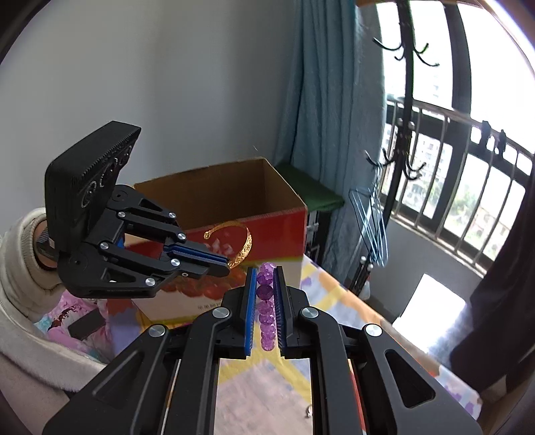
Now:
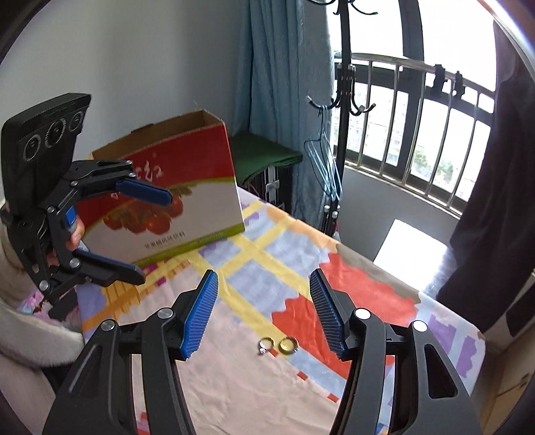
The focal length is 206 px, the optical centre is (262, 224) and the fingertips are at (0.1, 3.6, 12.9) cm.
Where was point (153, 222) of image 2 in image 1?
[212, 290]
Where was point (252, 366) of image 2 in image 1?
[299, 426]
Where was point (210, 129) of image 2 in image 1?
[291, 214]
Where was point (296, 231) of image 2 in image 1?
[346, 304]
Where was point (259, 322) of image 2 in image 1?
[308, 391]
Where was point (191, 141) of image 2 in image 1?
[268, 222]
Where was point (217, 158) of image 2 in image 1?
[289, 240]
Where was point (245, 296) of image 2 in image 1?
[297, 367]
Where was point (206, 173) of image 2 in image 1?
[275, 252]
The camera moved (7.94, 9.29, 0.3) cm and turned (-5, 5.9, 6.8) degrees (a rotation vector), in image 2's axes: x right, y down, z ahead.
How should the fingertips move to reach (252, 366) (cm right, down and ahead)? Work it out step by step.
Match in image 1: (299, 426)
Lens distortion: too large to triangulate
Estimated depth ~ 21.5 cm
Right of the camera ~ -1.3 cm
Down from the camera ~ 17.9 cm
From the fingertips = (right, down, depth) - fingertips = (-1.3, 17.9, 21.5) - (0.1, 3.6, 12.9) = (-1.4, 14.3, 8.6) cm
Is that point where the fingertips would close? no
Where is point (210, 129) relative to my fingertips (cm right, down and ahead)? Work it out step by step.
Match in image 1: (291, 214)
Lens distortion: too large to triangulate
Estimated depth ~ 25.9 cm
Right of the camera ~ -7.3 cm
Down from the camera ~ -13.2 cm
From the fingertips = (right, down, depth) - fingertips = (-7.3, -13.2, 25.9) - (0.1, 3.6, 12.9) = (-7.4, -16.8, 13.0) cm
Is that point where the fingertips would close? no
